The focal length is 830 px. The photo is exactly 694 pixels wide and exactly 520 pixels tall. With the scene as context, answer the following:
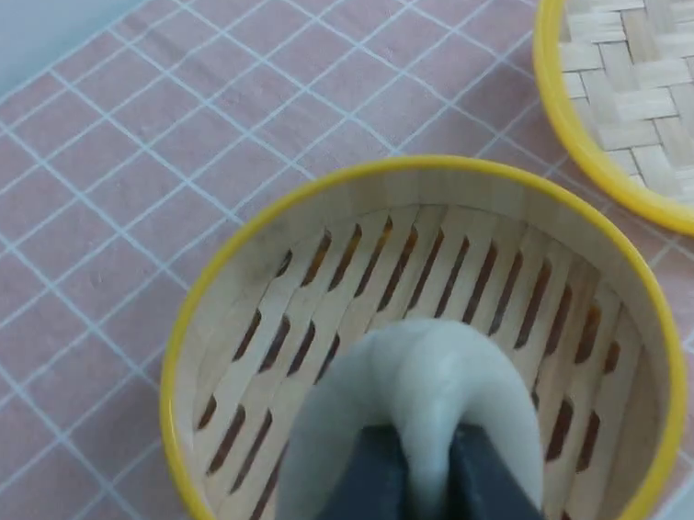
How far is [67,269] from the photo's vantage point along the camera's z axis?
0.463 meters

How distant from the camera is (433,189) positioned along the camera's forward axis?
1.313ft

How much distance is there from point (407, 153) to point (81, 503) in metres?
0.250

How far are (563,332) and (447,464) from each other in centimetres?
28.8

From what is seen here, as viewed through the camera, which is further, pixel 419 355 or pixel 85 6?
pixel 85 6

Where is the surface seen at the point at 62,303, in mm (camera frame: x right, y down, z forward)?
(-152, 24, 453)

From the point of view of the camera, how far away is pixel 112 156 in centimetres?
50.0

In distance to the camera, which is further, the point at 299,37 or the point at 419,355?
the point at 299,37

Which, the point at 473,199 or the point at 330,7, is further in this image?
the point at 330,7

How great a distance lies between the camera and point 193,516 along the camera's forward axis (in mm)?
323

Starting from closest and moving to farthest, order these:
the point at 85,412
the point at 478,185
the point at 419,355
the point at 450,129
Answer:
the point at 419,355, the point at 478,185, the point at 85,412, the point at 450,129

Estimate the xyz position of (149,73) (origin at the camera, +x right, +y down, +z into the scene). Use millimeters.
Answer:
(-124, -117, 531)

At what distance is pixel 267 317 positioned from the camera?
0.400 meters

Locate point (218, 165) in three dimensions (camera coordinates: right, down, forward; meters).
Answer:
(-0.075, -0.055, 0.487)

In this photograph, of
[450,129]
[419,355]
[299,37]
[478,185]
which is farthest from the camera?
[299,37]

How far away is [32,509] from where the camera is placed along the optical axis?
1.313ft

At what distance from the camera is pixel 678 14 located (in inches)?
18.17

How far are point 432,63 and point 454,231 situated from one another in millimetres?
146

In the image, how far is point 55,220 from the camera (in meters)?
0.481

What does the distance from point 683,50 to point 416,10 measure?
0.544 ft

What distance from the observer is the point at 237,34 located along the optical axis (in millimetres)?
539

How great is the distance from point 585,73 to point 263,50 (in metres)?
0.201

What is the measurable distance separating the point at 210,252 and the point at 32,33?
0.194 metres
